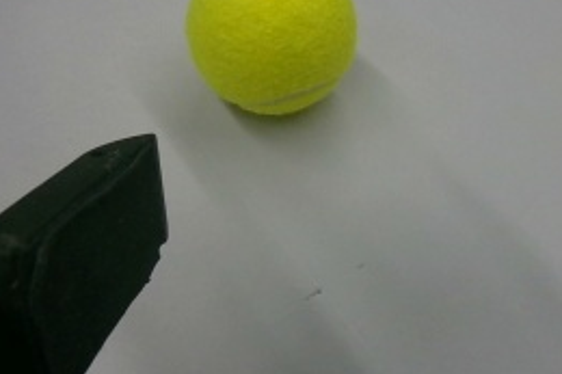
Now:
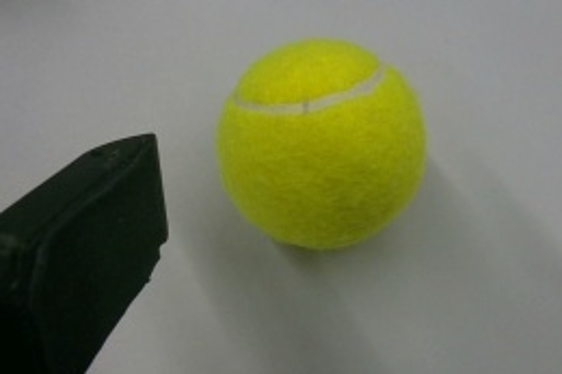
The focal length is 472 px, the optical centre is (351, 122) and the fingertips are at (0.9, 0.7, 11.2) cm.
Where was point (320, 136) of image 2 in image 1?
out of view
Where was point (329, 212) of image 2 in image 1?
[279, 59]
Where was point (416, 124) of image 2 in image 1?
out of view
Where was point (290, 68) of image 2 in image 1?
out of view
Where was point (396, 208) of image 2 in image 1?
[334, 64]
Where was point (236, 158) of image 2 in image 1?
[202, 26]
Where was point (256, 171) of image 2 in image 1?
[218, 32]
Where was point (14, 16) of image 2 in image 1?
out of view
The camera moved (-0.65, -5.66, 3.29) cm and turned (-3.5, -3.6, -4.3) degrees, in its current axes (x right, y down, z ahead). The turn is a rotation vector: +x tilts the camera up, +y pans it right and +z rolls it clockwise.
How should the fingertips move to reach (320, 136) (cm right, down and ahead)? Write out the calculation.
Same point in image 1: out of view, so can't triangulate
Depth by eye ~ 12.1 cm
Right of the camera = (x - centre x) * depth / focal length = (320 - 351) * 12.1 / 472 = -0.8 cm
Down from the camera = (y - centre y) * depth / focal length = (136 - 122) * 12.1 / 472 = 0.4 cm
From the fingertips = (right, down, depth) - fingertips = (-0.8, 0.4, 12.1) - (0.9, 0.7, 11.2) = (-1.7, -0.3, 0.9) cm
Is that point where the fingertips would close? maybe
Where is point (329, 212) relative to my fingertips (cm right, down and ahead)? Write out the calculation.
Same point in image 1: (279, 59)
Lens distortion: small
Corrected for the turn = (279, 59) rotated by (3.5, 3.6, 4.3) degrees = (315, 26)
Parallax in y = 26 - 212 = -186 px
Pixels from centre = 26 - 122 = -96 px
Depth = (focal length * move down - pixels from centre * move ahead) / parallax = (472 * (-5.66) - (-96) * 3.29) / (-186) = (-2671.52 - (-315.84)) / (-186) = -2355.68 / (-186) = 12.7 cm
Right of the camera = (x - centre x) * depth / focal length = (329 - 351) * 12.7 / 472 = -0.6 cm
Down from the camera = (y - centre y) * depth / focal length = (212 - 122) * 12.7 / 472 = 2.4 cm
From the fingertips = (right, down, depth) - fingertips = (-0.6, 2.4, 12.7) - (0.9, 0.7, 11.2) = (-1.5, 1.7, 1.5) cm
Is that point where the fingertips would close? no
